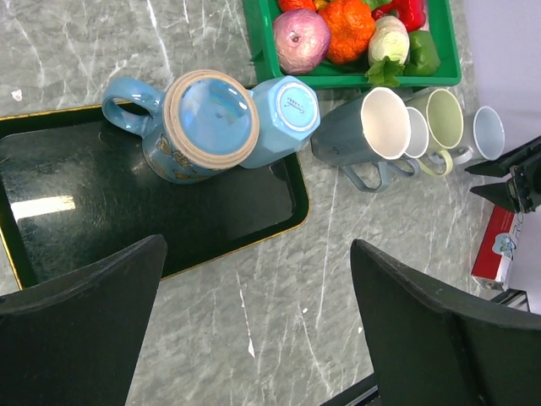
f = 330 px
Question: Swiping on a touchscreen showing this image from the large grey mug at pixel (368, 130) straight over to the handle at pixel (133, 90), would the swipe go right or left?
Answer: Left.

Question: If this photo were flipped left to right, would the handle at pixel (133, 90) appear to the left or right of the large grey mug at pixel (368, 130)?
Answer: Right.

Question: In a nearest-first ordering of the handle at pixel (133, 90) and the large grey mug at pixel (368, 130) by distance from the camera, would placing the large grey mug at pixel (368, 130) first be correct or wrong?
Answer: Wrong.

Question: Suppose the handle at pixel (133, 90) and the large grey mug at pixel (368, 130) traded spots. Would the handle at pixel (133, 90) then be farther from the camera than the large grey mug at pixel (368, 130)?
Answer: Yes.

